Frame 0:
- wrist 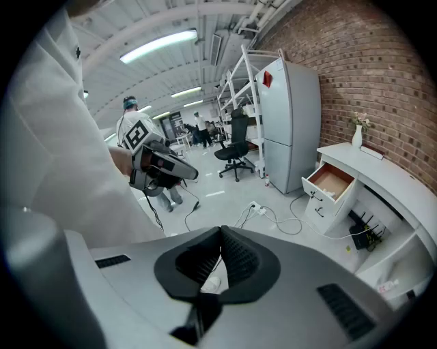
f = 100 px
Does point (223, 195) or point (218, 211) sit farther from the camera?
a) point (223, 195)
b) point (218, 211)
a
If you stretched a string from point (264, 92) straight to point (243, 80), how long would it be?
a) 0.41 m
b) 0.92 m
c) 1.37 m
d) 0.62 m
c
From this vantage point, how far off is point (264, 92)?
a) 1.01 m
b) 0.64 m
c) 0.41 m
a
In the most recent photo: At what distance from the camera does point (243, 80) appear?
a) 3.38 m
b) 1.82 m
b
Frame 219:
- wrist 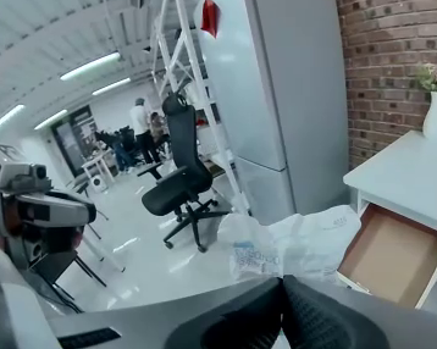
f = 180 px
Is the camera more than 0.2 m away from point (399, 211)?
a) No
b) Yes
b
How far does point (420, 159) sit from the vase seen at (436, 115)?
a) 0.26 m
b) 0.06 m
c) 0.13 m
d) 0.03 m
a
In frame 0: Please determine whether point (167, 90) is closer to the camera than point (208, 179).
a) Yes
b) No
b
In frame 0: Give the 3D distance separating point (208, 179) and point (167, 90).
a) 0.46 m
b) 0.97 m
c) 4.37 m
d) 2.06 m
c
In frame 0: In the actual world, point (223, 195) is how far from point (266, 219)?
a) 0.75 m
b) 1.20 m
a
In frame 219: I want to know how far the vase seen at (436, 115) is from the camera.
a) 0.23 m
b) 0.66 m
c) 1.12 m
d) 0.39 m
d
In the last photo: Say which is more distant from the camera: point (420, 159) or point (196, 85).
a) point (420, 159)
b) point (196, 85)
b
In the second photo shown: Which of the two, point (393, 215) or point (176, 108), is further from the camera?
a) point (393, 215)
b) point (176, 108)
b
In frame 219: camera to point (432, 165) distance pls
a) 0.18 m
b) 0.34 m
b
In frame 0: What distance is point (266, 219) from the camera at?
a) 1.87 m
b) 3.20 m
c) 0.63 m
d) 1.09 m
d
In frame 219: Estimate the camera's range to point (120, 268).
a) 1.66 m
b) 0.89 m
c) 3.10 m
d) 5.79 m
a
